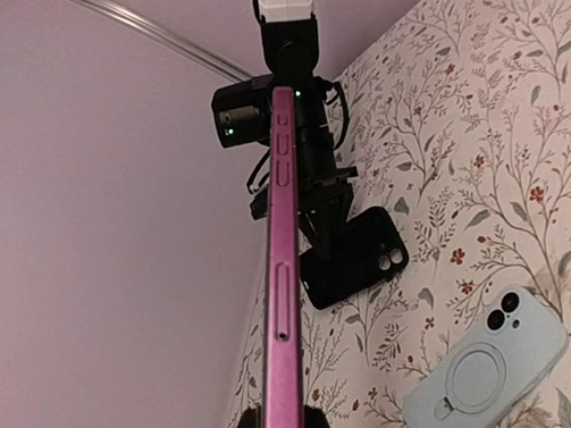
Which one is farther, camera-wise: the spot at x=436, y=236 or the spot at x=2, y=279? The spot at x=2, y=279
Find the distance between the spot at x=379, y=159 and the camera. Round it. About 54cm
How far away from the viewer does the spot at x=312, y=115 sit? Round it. About 42cm
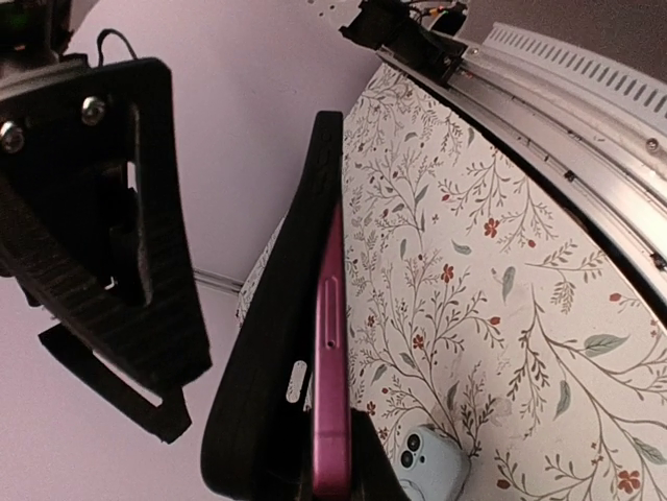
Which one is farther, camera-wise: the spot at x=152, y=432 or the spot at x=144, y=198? The spot at x=152, y=432
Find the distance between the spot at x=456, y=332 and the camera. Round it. About 30cm
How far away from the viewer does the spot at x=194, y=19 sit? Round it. About 56cm
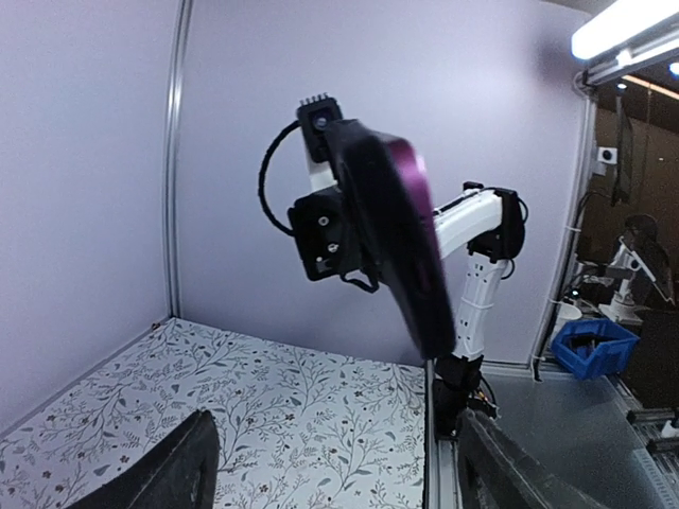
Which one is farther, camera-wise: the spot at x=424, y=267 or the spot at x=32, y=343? The spot at x=32, y=343
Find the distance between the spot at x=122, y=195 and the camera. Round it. About 75cm
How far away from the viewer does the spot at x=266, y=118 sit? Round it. About 83cm
